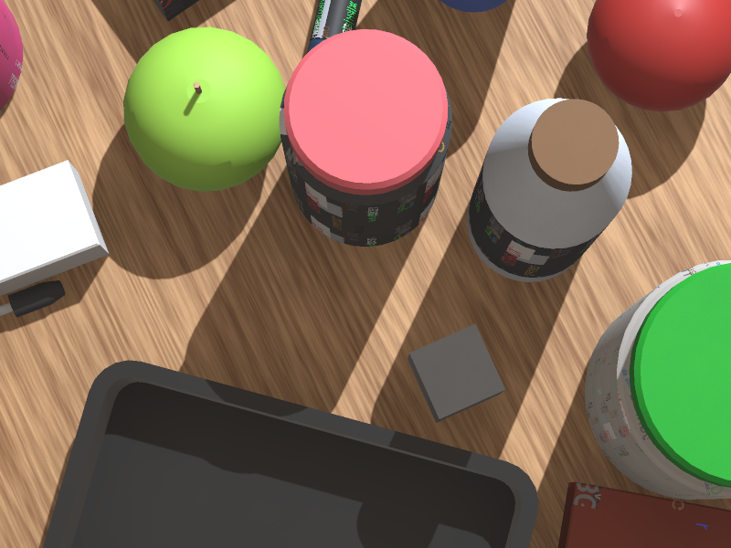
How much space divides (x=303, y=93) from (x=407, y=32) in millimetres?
146

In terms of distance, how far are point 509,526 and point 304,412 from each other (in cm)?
10.2

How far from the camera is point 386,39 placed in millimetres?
616

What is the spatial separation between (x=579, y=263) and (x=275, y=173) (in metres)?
0.139

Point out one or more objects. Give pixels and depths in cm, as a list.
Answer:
- ball (661, 50): 68.3 cm
- plug (33, 298): 72.0 cm

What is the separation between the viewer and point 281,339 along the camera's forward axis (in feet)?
2.388

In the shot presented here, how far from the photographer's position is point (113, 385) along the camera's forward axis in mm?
700

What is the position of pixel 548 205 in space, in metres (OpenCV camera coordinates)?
(0.066, -0.024, 0.603)

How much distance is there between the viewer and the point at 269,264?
73.2 cm

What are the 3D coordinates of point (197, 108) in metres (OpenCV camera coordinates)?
(-0.068, -0.067, 0.677)

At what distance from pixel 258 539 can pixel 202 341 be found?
0.088 m

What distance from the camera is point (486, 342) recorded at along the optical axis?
72.8 centimetres

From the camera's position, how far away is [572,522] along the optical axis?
690 millimetres

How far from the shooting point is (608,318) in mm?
729

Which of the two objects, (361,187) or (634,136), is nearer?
(361,187)

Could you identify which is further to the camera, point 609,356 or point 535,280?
point 535,280

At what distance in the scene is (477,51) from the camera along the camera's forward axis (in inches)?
29.35
